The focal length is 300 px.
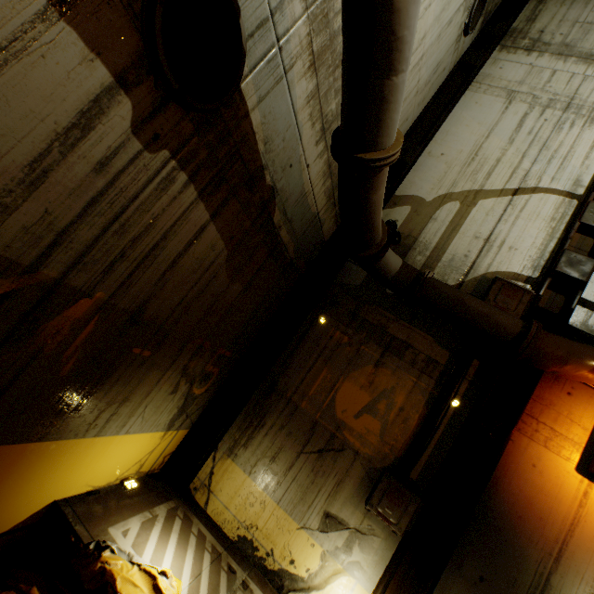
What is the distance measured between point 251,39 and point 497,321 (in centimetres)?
426

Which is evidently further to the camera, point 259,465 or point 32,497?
point 259,465

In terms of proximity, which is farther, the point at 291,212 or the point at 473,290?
the point at 473,290

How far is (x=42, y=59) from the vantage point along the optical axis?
1528 mm

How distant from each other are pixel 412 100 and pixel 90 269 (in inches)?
245

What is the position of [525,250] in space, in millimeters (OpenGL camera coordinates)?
(3915, 802, -5082)

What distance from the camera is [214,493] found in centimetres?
473

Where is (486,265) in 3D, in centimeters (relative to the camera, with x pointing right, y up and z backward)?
(328, 54, -512)

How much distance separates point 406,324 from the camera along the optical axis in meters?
5.05

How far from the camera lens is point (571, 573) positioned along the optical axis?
359 centimetres

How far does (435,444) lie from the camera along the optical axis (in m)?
4.35

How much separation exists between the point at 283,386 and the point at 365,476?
1.81 metres

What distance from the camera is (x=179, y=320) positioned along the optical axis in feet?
11.1

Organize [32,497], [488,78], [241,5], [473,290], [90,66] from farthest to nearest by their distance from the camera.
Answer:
[488,78] > [473,290] > [32,497] > [241,5] > [90,66]

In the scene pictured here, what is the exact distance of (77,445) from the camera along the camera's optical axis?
3.07 metres

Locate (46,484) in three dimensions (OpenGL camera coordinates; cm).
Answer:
(-252, -188, -299)

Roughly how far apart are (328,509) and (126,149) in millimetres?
4980

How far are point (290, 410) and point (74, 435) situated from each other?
2937 millimetres

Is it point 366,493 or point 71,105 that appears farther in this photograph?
point 366,493

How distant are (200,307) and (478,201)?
17.5 ft

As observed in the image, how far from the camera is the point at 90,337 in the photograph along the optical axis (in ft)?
8.41

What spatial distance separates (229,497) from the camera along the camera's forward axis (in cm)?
466

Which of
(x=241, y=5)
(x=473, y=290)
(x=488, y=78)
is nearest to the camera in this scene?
(x=241, y=5)
